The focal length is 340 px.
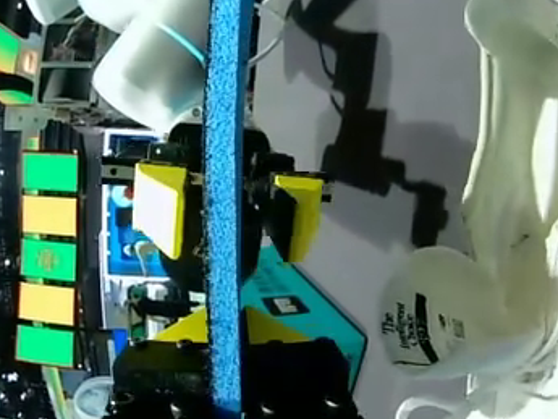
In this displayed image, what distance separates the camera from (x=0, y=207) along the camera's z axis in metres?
4.864

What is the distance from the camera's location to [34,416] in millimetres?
4715

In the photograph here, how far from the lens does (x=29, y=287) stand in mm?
5104

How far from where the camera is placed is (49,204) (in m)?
5.277

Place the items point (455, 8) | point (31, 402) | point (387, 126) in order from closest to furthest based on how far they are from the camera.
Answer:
point (455, 8)
point (387, 126)
point (31, 402)

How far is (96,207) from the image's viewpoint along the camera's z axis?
558.8cm

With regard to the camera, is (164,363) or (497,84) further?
(497,84)

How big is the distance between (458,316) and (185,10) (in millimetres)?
345

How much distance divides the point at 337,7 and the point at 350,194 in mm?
295

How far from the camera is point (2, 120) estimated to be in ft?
15.272

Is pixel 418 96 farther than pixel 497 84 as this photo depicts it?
Yes

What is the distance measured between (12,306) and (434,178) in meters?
7.501

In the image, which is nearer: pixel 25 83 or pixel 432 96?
pixel 432 96

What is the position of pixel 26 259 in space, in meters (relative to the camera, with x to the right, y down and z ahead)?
(-4.710, 1.056, 5.153)

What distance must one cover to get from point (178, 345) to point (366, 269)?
0.353 metres

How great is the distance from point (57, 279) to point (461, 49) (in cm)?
689.1

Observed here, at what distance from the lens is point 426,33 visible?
29.7 cm

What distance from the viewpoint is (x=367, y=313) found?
1.310ft

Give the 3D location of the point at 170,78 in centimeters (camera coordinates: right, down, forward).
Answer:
(-10.7, -13.0, 31.2)

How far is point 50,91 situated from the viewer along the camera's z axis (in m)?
1.704

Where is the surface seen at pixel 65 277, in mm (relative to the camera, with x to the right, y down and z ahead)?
(-3973, 1365, 5478)

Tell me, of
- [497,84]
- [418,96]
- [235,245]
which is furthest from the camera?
[418,96]

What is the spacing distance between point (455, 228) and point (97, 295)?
672.0 centimetres
